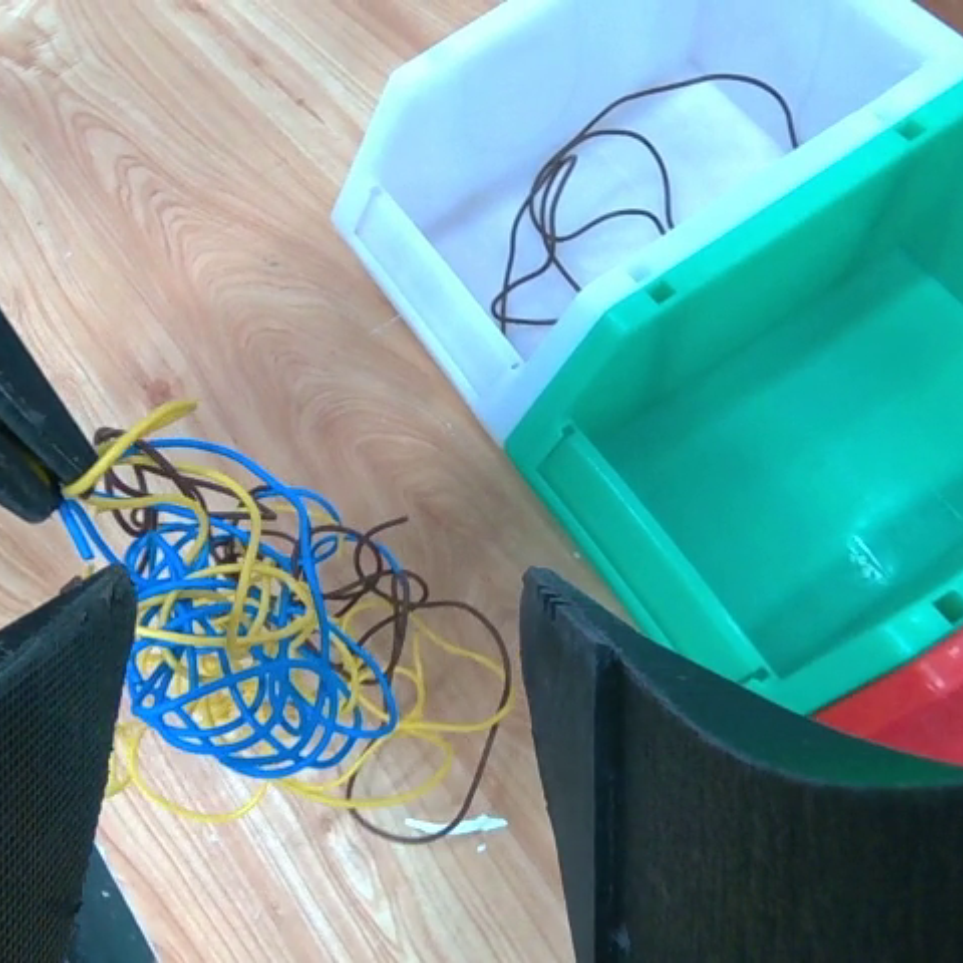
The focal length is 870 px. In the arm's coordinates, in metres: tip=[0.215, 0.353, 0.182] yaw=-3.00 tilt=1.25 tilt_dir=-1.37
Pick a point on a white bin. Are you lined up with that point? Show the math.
White bin: at (492, 99)
Going straight down, the gripper lands at: (440, 706)
Error right in the picture: about 0.034 m
Error up in the picture: about 0.214 m
Picture right, in the arm's axes = (cos(yaw), sin(yaw)) = (cos(-3.00), sin(-3.00)) = (-0.990, -0.141)
Picture up, in the arm's axes = (-sin(yaw), cos(yaw)) = (0.141, -0.990)
Move = error right * picture right + error up * picture up = 0.034 * (-0.990, -0.141) + 0.214 * (0.141, -0.990) = (-0.003, -0.217) m
Goal = tip + move = (0.215, 0.353) + (-0.003, -0.217) = (0.212, 0.136) m
Length of the move = sqrt((-0.003)^2 + (-0.217)^2) = 0.217 m
Lined up (within 0.02 m)? 0.217 >= 0.02, so no
